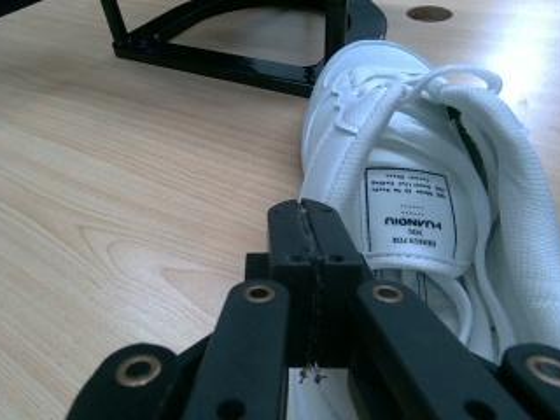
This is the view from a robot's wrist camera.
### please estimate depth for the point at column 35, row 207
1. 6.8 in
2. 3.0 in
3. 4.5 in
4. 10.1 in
4

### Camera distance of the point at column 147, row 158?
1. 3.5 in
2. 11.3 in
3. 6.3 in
2

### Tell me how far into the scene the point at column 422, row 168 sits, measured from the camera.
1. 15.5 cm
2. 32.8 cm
1

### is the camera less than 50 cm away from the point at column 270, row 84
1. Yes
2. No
1

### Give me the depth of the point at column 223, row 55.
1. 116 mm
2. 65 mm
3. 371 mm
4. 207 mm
3

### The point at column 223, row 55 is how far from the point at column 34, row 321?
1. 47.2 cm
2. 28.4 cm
2

